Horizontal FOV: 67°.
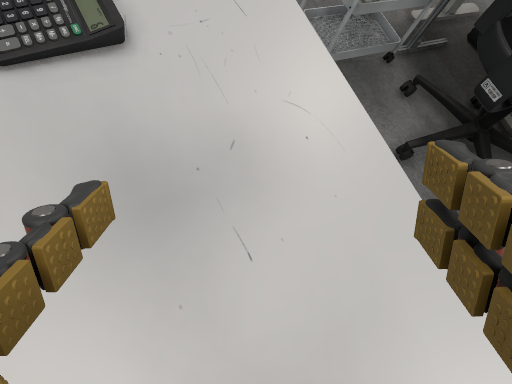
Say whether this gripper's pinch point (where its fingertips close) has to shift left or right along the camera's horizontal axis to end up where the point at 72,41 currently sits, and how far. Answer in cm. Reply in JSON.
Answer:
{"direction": "left", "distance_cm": 22.3}

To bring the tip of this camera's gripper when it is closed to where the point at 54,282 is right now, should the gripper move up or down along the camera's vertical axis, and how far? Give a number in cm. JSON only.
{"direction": "down", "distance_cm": 2.8}

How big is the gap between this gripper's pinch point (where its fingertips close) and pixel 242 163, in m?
0.307

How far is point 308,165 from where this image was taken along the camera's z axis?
49.6cm

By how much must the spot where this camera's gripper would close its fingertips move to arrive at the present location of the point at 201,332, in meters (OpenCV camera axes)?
(-0.056, 0.135, 0.208)

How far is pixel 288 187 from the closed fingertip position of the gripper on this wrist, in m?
0.308

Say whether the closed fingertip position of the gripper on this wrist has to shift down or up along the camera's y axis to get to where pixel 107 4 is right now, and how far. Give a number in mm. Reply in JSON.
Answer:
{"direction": "up", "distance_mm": 237}

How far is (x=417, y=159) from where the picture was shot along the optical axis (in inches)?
61.77

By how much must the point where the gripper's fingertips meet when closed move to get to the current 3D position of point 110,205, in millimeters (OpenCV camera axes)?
(-66, 5, 0)

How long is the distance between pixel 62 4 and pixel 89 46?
0.065 metres

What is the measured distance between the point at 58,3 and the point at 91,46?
6.9 centimetres

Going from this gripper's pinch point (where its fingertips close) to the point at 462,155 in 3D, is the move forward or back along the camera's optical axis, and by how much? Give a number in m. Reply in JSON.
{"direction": "back", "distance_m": 0.031}

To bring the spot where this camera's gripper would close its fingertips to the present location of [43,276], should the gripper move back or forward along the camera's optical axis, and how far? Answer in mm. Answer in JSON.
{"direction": "back", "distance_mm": 44}

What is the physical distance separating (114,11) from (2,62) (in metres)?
0.143

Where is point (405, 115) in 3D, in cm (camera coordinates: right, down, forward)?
(63.8, -32.6, 166.3)

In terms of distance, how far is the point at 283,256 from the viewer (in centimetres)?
43.3

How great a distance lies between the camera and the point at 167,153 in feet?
1.486

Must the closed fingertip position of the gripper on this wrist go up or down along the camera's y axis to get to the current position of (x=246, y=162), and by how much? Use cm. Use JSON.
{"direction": "up", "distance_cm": 3.7}

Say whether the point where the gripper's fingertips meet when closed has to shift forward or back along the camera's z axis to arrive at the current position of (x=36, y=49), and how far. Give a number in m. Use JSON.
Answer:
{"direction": "forward", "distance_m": 0.283}

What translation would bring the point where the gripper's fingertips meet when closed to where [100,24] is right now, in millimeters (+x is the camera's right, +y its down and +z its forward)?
(-195, -207, 311)
